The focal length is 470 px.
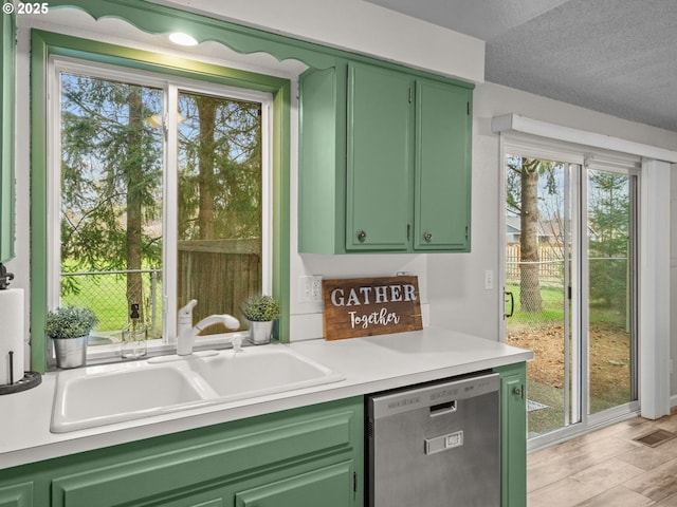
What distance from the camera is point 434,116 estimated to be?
7.27 feet

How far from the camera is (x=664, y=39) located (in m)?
2.28

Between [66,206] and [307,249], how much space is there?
100cm

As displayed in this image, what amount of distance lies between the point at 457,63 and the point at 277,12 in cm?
93

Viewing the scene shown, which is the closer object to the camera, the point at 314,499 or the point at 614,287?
the point at 314,499

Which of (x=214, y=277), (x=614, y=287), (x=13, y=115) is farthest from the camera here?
(x=614, y=287)

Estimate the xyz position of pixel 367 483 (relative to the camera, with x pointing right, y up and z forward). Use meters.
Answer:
(0.10, -0.81, 1.65)

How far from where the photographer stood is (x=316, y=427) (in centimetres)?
154

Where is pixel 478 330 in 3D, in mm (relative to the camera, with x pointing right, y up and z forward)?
(858, -469, 2867)

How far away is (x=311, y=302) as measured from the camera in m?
2.27

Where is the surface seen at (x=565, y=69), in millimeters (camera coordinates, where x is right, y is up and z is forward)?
(1299, 1057, 2684)

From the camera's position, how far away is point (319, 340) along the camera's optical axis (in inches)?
88.5

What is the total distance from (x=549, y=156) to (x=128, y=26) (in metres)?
2.72

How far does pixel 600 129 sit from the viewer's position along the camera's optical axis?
3549 mm

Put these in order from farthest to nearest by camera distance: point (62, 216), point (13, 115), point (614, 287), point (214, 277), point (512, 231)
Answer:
point (614, 287) → point (512, 231) → point (214, 277) → point (62, 216) → point (13, 115)

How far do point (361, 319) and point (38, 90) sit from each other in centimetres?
163

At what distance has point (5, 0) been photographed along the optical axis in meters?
1.34

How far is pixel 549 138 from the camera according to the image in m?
3.16

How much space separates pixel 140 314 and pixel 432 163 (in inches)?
57.9

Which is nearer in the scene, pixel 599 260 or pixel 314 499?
pixel 314 499

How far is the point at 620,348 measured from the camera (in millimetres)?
3814

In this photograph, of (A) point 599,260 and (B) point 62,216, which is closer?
(B) point 62,216

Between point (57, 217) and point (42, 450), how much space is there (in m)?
1.00
